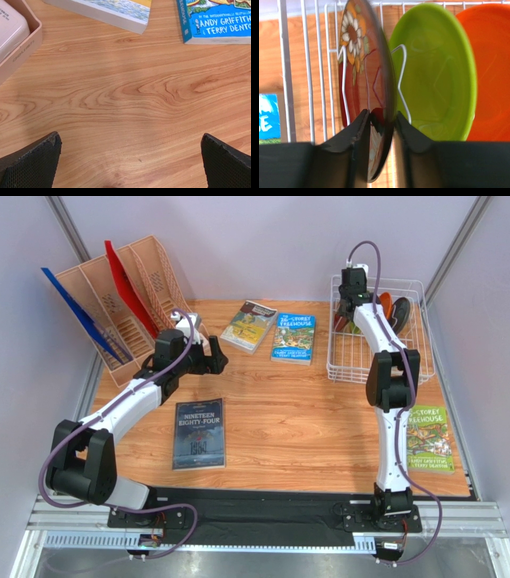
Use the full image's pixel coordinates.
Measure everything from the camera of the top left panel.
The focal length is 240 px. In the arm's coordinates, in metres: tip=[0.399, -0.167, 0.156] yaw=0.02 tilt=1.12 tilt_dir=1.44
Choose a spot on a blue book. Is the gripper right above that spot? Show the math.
Blue book: pixel (219, 6)
Going straight down, the gripper lands at: (93, 150)
Gap right in the picture ≈ 0.169 m
Gap up in the picture ≈ 0.210 m
Picture right, in the arm's axes = (cos(yaw), sin(yaw)) = (cos(0.02), sin(0.02)) = (1.000, 0.020)
Picture up, in the arm's axes = (-sin(yaw), cos(yaw)) = (-0.020, 1.000)
Move = gap right × picture right + gap up × picture up = 0.169 × (1.000, 0.020) + 0.210 × (-0.020, 1.000) = (0.165, 0.213) m
Target = tip + move = (0.399, -0.167) + (0.165, 0.213) = (0.564, 0.046) m
Distance to move = √(0.165² + 0.213²) = 0.269 m
Lined up (within 0.02 m)? 0.269 ≥ 0.02, so no
